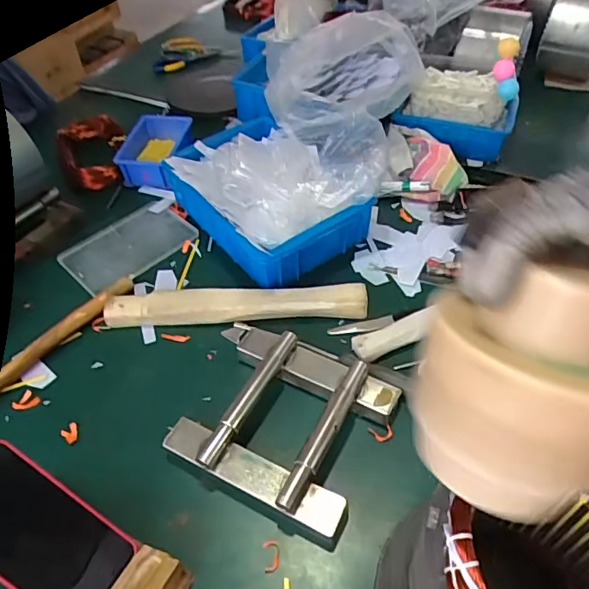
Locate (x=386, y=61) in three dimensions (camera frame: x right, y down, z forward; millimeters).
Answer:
(149, -377, 839)

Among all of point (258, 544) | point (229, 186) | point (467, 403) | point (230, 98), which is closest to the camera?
point (467, 403)

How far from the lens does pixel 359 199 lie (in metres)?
0.67

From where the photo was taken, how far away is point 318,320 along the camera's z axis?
0.66 m

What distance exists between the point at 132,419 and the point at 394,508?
0.30 metres

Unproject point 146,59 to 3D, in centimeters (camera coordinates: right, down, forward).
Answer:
(-31.2, -49.7, 109.8)

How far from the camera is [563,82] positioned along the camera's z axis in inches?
40.57

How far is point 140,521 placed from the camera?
0.50 meters

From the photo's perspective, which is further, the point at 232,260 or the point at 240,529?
the point at 232,260

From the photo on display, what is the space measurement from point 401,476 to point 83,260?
52.0cm

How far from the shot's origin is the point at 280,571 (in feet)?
1.56

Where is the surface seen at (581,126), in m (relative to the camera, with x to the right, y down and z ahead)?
(0.521, -0.305, 0.942)

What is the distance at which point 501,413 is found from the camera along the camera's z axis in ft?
0.76

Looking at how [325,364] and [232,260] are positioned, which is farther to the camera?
[232,260]

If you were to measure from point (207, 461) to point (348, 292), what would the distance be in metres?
0.27

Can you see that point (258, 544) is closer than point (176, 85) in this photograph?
Yes

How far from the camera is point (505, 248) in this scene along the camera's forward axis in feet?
0.76

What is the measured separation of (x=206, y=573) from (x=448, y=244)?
0.51m

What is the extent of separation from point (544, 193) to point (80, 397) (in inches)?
21.45

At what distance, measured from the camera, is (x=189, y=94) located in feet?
3.51

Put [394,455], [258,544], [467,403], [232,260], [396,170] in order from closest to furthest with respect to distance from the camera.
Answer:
[467,403], [258,544], [394,455], [232,260], [396,170]

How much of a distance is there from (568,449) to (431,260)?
510mm

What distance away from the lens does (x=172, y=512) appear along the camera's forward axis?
0.52 meters
